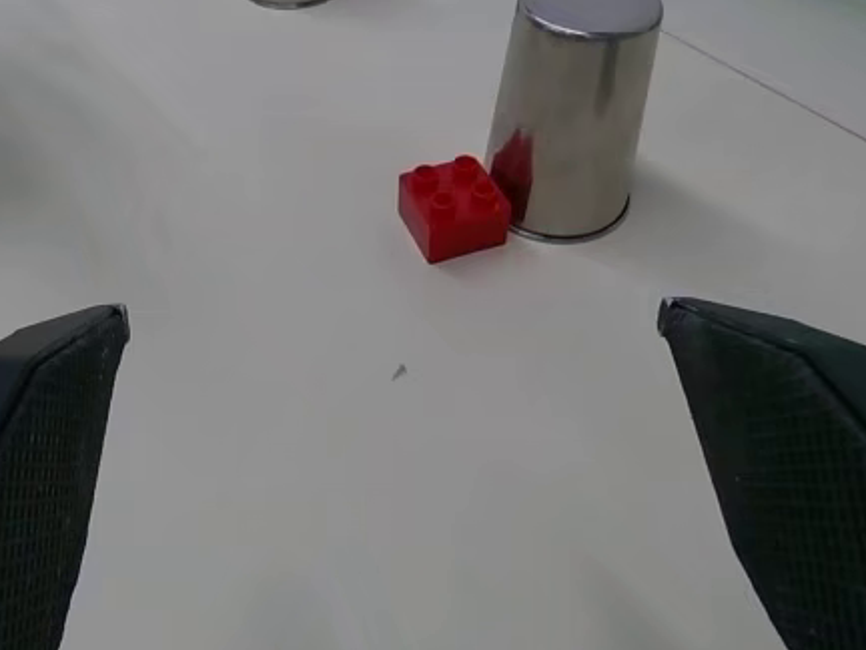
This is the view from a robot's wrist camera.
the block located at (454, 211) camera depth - 26.7 cm.
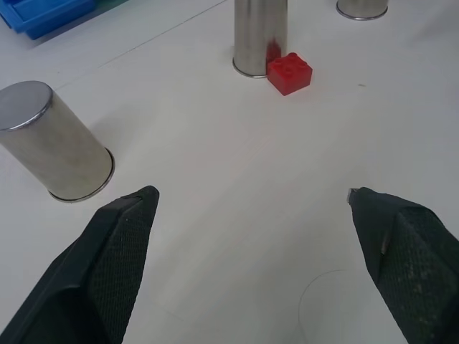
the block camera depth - 27.2 cm.
